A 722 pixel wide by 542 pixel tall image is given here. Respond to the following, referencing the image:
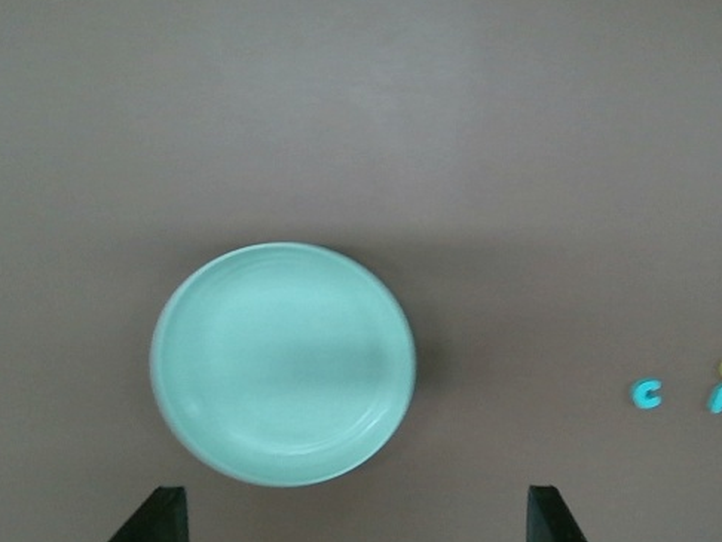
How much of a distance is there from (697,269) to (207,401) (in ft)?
1.356

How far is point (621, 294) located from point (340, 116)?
0.267 m

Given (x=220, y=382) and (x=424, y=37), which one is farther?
(x=220, y=382)

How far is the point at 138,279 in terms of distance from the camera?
45.7cm

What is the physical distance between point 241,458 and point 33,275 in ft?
0.704

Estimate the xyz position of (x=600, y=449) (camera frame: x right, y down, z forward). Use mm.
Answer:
(209, 155, 485)

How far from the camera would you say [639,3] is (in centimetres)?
41.8

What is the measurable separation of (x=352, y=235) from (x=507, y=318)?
0.467 ft

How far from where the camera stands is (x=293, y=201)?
44.5cm

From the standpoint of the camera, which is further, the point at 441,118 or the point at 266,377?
the point at 266,377

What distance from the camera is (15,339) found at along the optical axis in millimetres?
465

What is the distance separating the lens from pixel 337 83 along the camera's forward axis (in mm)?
429

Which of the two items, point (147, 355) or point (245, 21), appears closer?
point (245, 21)

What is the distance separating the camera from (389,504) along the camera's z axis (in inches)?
19.46

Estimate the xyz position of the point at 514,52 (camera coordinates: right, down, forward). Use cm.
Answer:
(11.5, -16.3, 42.5)

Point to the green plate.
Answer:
[283, 363]

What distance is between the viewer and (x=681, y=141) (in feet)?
1.432

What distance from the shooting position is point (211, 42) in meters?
0.423
